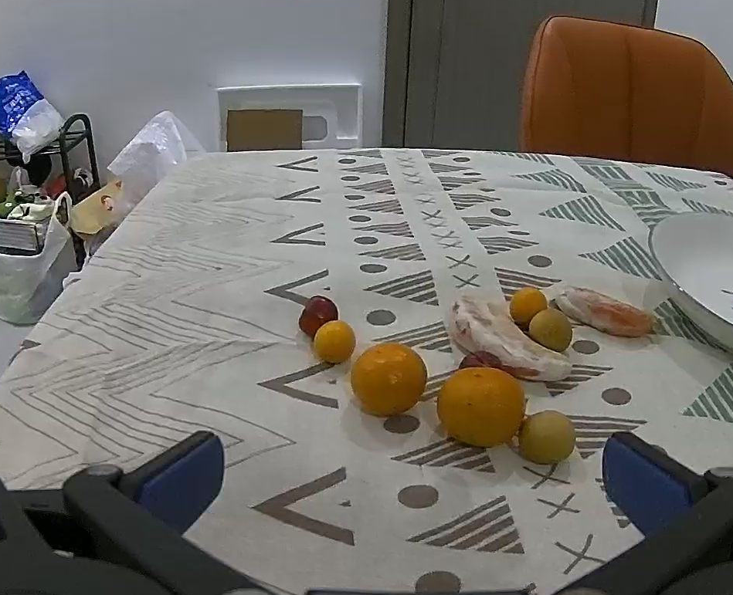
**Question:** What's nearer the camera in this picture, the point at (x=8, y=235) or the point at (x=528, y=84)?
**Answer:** point at (x=528, y=84)

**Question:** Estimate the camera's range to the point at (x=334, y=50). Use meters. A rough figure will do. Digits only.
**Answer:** 1.7

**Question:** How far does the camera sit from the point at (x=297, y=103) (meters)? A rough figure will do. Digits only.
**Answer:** 1.7

